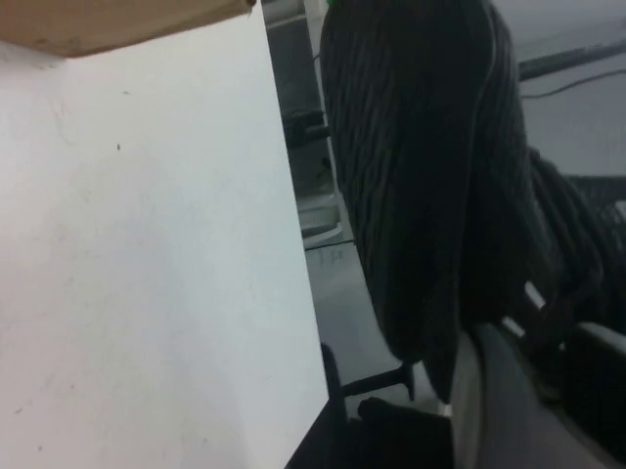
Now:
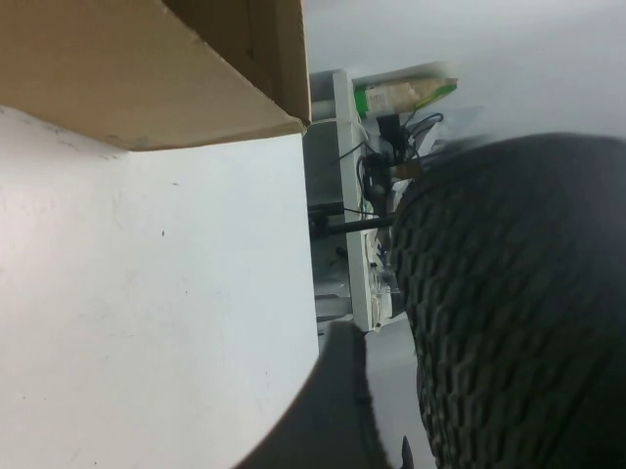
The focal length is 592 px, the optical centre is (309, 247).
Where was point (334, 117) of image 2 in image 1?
[303, 13]
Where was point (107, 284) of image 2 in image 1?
[61, 204]
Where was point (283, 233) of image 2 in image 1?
[255, 140]
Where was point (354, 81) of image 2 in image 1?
out of view
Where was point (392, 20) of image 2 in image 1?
out of view
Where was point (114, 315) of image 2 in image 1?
[75, 235]
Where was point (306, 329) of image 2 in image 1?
[290, 238]
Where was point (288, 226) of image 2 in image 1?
[260, 132]
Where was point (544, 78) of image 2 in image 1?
out of view
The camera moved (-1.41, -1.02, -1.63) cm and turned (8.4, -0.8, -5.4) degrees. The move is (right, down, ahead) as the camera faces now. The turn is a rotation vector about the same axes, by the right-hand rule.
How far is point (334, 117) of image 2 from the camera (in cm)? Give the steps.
Match in image 1: (303, 13)
Lens distortion: small
Corrected for the turn = (303, 13) rotated by (-8.4, 0.8, 5.4) degrees = (328, 109)
Parallax in y = 109 − 117 = -8 px, too small to triangulate
Depth ≈ 140.0 cm
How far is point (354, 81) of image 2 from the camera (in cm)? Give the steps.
Match in image 1: out of view, so can't triangulate
Depth ≈ 143.1 cm
